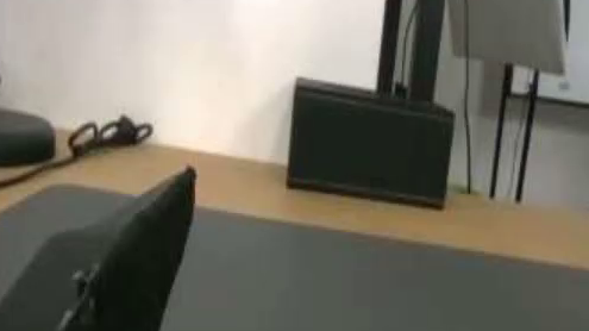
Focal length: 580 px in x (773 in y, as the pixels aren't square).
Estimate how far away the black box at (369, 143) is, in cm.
70.4
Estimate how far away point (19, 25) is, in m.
0.771
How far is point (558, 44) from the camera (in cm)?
182.6
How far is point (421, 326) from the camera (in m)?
0.416
